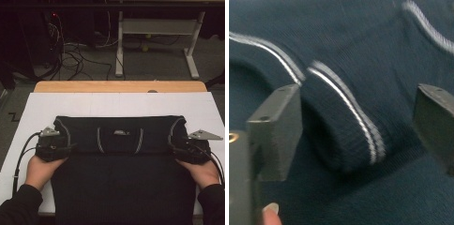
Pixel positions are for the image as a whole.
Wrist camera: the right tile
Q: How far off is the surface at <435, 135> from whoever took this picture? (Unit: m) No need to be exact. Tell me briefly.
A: Close to 0.09 metres.
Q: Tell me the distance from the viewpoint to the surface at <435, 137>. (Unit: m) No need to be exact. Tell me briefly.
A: Around 0.09 metres.
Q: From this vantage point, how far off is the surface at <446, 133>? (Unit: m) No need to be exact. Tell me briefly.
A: 0.08 metres, roughly.
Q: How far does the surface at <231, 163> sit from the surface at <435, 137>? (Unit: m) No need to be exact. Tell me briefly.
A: Approximately 0.08 metres.
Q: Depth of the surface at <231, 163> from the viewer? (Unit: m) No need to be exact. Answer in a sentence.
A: That's 0.06 metres.
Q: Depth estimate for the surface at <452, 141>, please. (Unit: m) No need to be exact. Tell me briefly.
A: Around 0.08 metres.
